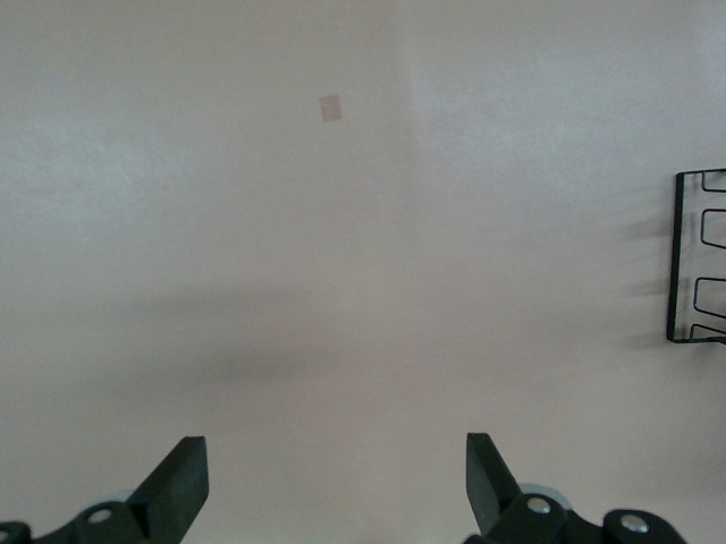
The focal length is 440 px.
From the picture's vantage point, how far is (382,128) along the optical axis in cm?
55.0

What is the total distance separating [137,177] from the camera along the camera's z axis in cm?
56.3

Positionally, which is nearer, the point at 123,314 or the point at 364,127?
the point at 364,127

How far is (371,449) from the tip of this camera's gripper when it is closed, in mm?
497

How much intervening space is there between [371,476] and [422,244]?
34.3 centimetres

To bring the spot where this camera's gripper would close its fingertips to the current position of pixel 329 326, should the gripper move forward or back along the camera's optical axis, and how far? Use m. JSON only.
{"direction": "forward", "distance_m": 0.431}

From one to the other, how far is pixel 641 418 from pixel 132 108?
0.800 m

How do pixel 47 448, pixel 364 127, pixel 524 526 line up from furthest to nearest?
pixel 47 448 > pixel 364 127 > pixel 524 526

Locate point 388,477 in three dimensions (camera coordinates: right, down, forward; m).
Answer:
(0.032, 0.290, 0.633)

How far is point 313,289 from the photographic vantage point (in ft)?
1.923

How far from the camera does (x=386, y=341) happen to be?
598 millimetres

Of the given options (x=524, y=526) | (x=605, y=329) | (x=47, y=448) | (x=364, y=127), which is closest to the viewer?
(x=524, y=526)

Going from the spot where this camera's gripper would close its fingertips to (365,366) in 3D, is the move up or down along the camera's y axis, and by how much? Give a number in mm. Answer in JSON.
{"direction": "down", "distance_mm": 61}

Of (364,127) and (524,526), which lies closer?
(524,526)

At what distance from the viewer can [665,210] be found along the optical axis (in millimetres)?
564

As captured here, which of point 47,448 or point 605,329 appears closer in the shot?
point 605,329

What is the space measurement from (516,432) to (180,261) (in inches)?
20.45

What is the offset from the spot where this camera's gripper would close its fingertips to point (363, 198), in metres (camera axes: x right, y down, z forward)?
(0.006, -0.162, 0.401)

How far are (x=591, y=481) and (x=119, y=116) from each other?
2.669 ft

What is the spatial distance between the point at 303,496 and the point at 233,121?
53.1 centimetres

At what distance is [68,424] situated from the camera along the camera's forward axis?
0.624 meters

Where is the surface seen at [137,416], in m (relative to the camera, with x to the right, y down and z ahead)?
(-0.325, 0.199, 0.620)

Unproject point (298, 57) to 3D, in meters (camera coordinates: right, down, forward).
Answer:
(-0.083, -0.270, 0.536)

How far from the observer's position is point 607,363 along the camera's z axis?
1.970 feet

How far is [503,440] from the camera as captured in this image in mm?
621

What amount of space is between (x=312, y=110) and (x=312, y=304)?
248mm

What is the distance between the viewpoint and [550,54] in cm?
53.3
